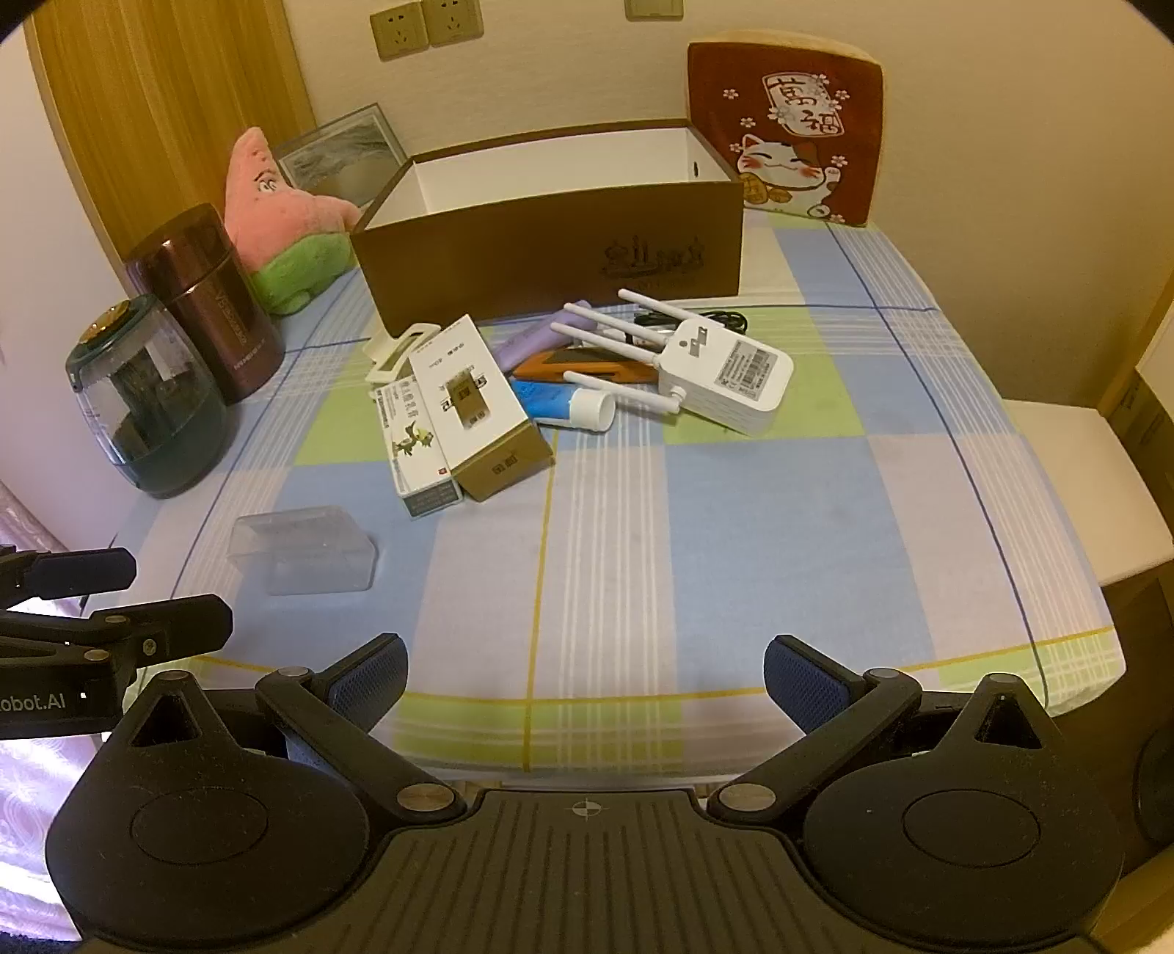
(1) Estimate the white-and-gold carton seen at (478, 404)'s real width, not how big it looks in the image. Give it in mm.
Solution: 57
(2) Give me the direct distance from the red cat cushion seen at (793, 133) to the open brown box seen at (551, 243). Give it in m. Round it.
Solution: 0.35
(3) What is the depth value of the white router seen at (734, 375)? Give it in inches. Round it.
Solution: 14
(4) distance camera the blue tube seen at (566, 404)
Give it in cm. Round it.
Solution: 36
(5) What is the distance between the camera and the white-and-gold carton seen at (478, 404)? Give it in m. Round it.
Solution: 0.34
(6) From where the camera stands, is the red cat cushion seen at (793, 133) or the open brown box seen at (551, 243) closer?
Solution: open brown box
